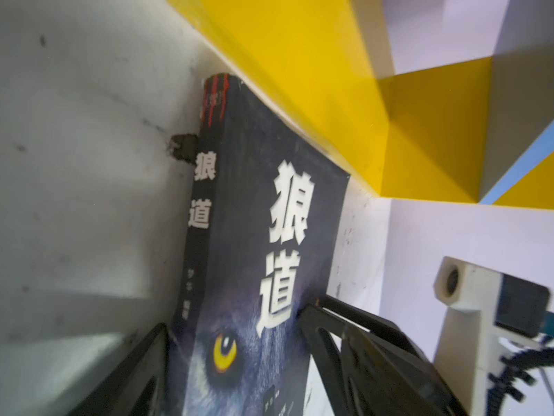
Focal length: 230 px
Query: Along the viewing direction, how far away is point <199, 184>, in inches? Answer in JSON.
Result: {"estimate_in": 3.6}
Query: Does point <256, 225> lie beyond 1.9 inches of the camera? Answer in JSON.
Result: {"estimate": true}
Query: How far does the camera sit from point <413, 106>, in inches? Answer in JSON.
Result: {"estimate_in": 15.5}
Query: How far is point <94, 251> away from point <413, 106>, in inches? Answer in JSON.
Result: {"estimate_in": 17.9}
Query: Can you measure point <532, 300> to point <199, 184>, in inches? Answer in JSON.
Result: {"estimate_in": 7.9}
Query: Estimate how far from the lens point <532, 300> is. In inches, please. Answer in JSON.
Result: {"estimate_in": 5.9}
